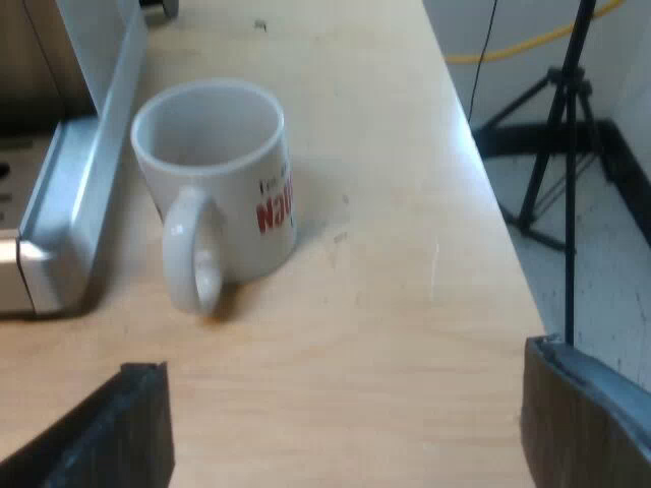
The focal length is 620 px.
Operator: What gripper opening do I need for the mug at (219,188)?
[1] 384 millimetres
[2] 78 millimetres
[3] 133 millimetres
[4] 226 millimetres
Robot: 2
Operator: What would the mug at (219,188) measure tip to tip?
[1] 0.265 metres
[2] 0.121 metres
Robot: 2
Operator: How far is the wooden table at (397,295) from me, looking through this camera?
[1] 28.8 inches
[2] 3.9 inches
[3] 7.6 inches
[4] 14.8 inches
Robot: 4
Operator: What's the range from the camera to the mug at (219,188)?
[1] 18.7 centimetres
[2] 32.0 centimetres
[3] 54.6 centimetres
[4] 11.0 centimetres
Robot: 2
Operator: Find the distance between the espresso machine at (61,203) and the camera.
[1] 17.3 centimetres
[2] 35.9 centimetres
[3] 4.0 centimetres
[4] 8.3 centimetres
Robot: 2
